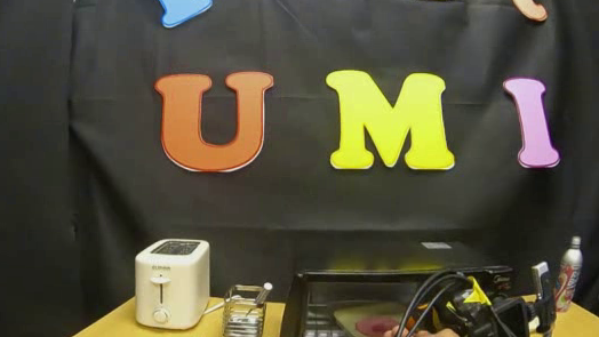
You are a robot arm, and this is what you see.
Prompt: For the log: distance between the toaster at (x=170, y=283) and the small rack at (x=242, y=314)? Measure in cm.
Response: 13.7 centimeters

Prompt: From pixel (x=137, y=317), how far is pixel (x=237, y=2)? Measure in cm.
Response: 95.8 centimeters

Prompt: Which is the more distant of the toaster at (x=170, y=283) and pixel (x=436, y=177)?
Response: pixel (x=436, y=177)

Prompt: Taking depth into account, what's the distance between pixel (x=436, y=177) and pixel (x=232, y=1)? Measure in cm.
Response: 78.3 centimeters

